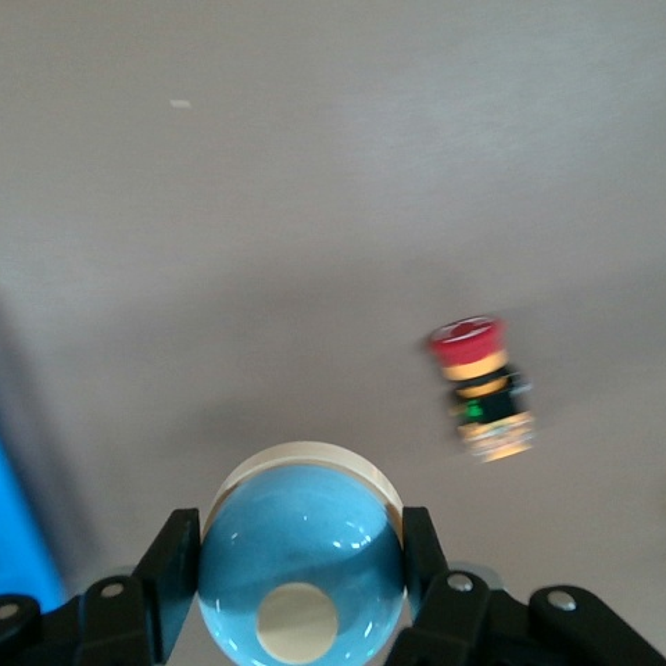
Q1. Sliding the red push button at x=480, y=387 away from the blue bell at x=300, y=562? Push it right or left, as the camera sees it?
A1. Right

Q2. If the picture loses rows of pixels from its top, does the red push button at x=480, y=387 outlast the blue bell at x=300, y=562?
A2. No

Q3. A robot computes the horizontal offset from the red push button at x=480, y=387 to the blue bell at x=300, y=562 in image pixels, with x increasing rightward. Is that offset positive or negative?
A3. Negative

